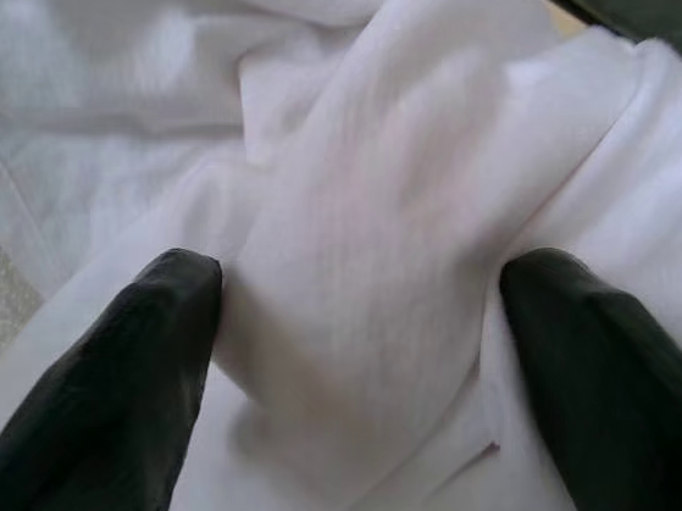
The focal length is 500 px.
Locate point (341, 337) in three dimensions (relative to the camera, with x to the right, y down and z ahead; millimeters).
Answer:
(0, 14, 87)

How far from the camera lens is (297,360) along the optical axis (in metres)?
0.09

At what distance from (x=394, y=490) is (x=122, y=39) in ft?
0.34

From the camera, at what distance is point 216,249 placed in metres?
0.10

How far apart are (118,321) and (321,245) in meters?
0.03

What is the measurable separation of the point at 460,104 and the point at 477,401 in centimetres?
5.4

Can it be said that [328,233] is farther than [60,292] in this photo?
No

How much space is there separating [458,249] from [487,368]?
22 mm

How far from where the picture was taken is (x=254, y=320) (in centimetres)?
9.0

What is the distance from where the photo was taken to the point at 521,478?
0.09m

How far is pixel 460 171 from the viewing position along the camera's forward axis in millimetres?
89

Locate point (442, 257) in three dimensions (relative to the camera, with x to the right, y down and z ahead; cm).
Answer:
(1.8, 0.0, 8.8)

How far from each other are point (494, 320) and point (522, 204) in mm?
22

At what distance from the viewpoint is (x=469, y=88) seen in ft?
0.30

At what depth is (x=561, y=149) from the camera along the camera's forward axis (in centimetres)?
9.3

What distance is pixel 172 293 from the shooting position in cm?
7.4

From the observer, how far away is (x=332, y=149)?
3.37 inches

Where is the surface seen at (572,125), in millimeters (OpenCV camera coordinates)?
(44, -25, 94)
